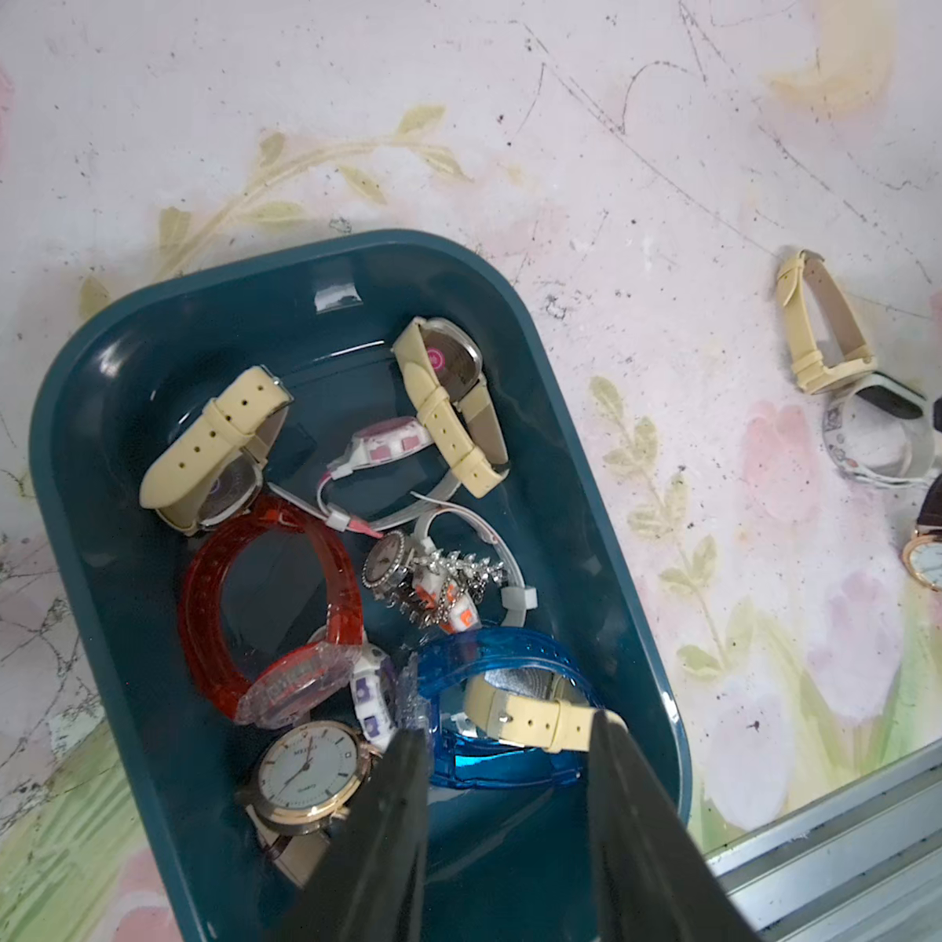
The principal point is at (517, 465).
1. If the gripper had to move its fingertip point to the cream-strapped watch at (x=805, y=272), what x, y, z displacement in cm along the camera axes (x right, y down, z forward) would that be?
(17.9, -15.5, 22.3)
